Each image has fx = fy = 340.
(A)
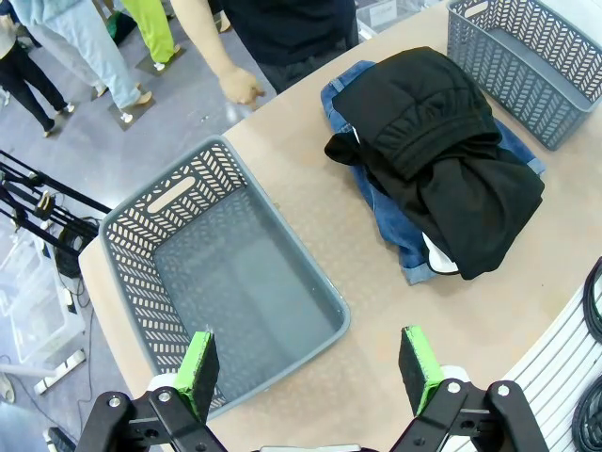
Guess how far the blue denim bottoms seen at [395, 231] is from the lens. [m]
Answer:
about 0.43 m
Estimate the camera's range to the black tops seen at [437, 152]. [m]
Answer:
about 0.36 m
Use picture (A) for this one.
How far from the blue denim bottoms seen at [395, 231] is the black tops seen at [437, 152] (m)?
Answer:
about 0.12 m
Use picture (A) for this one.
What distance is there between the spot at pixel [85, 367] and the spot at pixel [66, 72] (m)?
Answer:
about 2.77 m
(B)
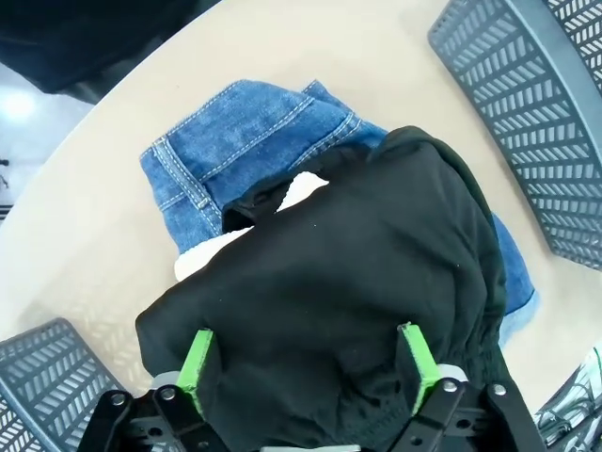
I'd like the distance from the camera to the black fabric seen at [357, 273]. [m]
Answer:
about 0.13 m
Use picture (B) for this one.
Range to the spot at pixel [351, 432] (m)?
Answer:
about 0.15 m
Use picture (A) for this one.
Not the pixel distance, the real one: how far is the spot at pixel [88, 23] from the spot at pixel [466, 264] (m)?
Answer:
about 1.92 m
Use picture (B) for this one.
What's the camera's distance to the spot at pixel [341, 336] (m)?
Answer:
about 0.13 m
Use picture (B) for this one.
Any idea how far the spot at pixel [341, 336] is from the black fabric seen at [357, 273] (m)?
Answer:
about 0.03 m
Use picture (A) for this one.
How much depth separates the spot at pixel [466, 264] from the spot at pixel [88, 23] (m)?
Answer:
about 0.94 m
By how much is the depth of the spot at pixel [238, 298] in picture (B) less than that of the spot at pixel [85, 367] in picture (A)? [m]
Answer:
1.26 m
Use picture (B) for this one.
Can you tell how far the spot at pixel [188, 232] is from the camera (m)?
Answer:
about 0.24 m
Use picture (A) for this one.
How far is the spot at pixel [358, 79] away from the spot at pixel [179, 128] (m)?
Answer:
about 1.66 m
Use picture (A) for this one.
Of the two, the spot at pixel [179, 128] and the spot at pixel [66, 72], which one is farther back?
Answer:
the spot at pixel [66, 72]
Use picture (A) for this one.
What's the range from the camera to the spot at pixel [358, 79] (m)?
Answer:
about 0.39 m
